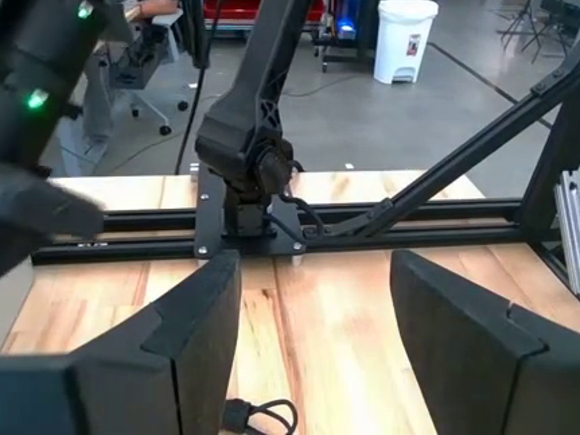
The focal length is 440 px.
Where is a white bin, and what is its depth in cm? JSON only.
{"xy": [408, 15], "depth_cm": 325.7}
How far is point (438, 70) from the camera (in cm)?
384.7
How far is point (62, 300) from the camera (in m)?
0.441
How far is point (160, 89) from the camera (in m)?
3.000
